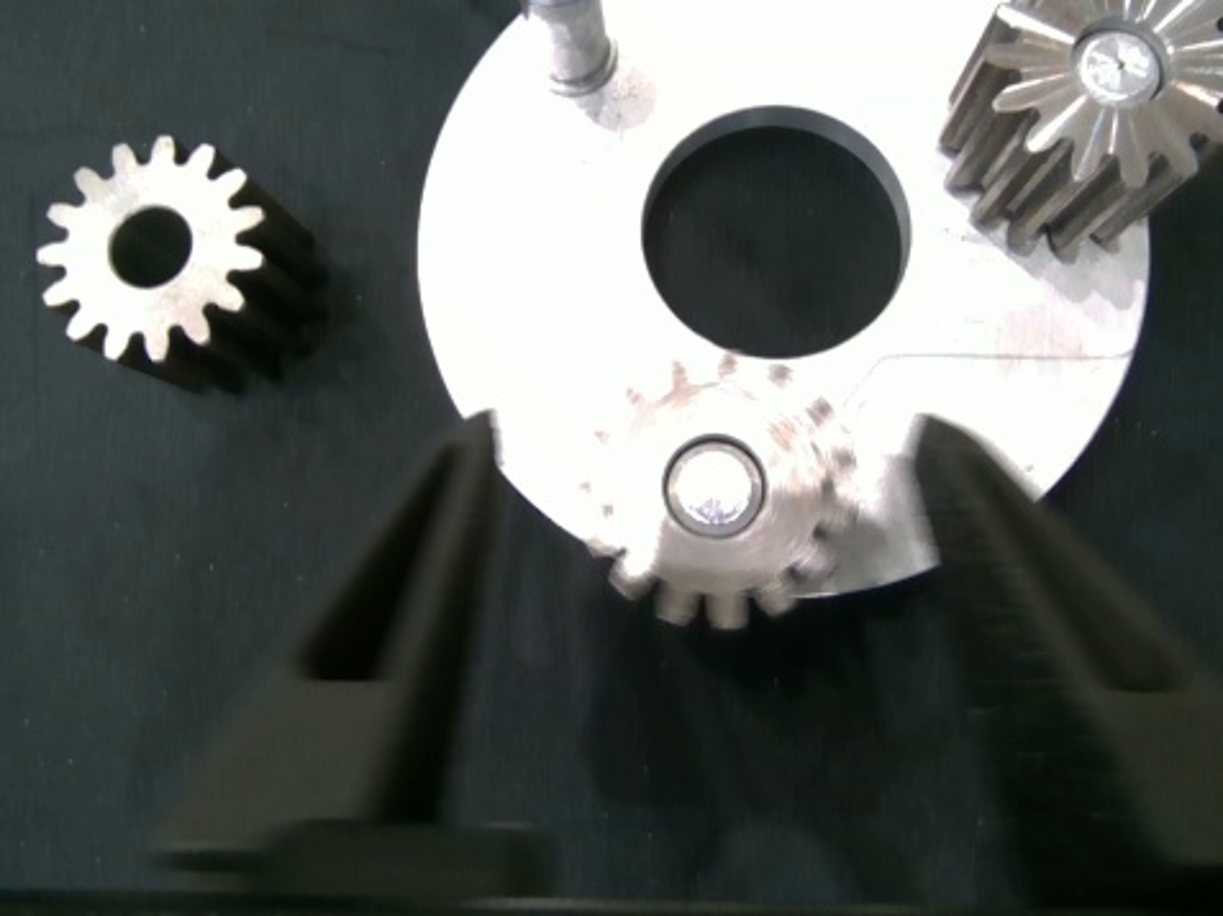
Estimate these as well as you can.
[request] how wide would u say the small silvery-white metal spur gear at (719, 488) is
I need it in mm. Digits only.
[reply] 39
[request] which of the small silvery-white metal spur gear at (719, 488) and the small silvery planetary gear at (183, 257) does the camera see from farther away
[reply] small silvery planetary gear
